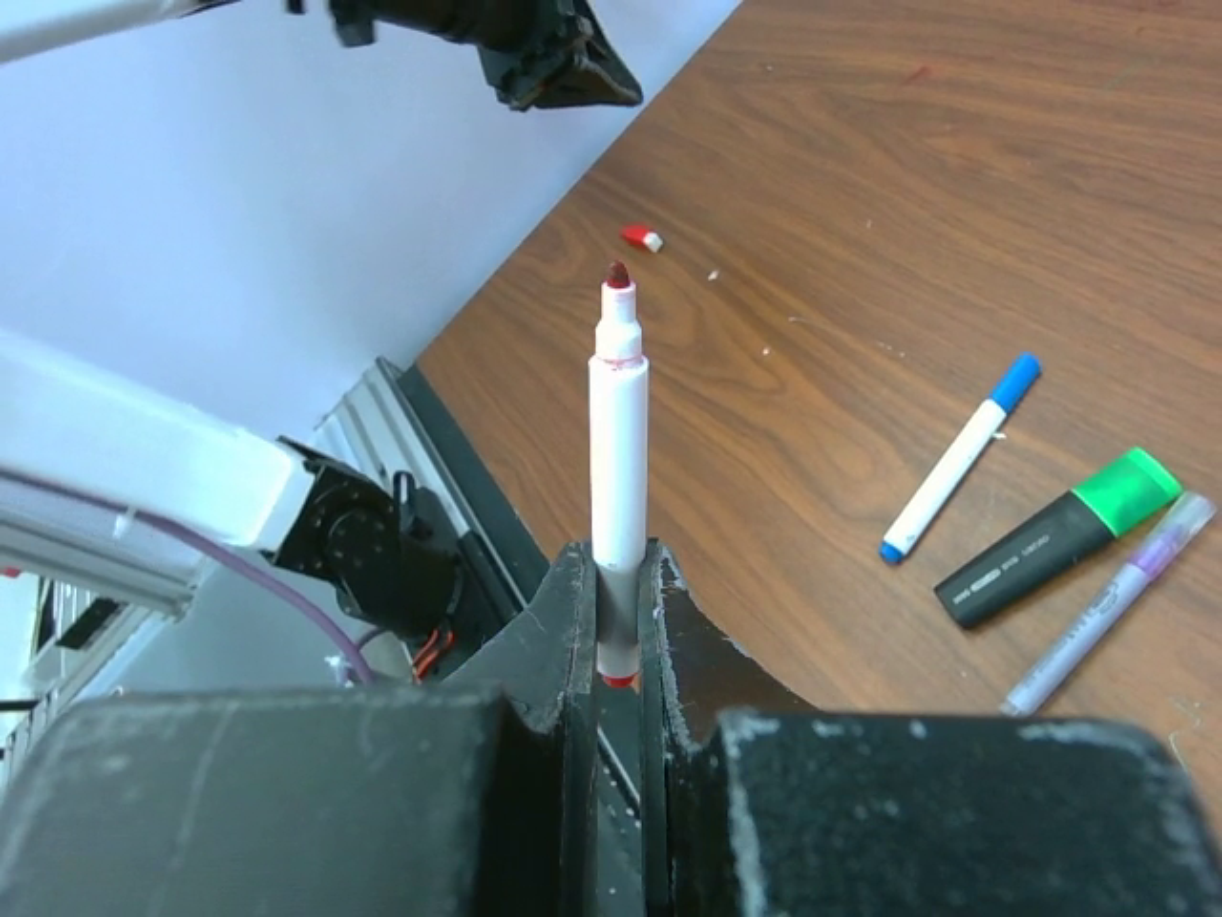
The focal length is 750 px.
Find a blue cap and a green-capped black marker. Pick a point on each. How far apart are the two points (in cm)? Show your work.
Blue cap: at (1024, 371), depth ~ 36.5 cm
Green-capped black marker: at (1117, 497), depth ~ 31.2 cm
Difference across the image ~ 6.1 cm
Depth difference = 36.5 - 31.2 = 5.3 cm
Straight-line distance = sqrt(difference across the image**2 + depth difference**2) = sqrt(6.1**2 + 5.3**2) = 8.1 cm
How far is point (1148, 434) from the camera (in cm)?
33.1
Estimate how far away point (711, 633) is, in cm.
9.7
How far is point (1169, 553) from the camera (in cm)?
30.1
